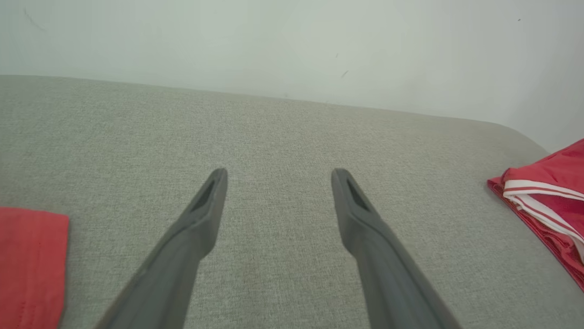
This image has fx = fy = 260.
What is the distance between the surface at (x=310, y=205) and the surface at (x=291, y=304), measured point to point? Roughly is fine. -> 82 mm
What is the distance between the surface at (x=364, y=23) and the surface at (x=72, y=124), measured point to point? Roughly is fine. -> 504 mm
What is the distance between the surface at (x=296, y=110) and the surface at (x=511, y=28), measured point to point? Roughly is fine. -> 590 mm
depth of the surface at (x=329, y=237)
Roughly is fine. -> 215 mm
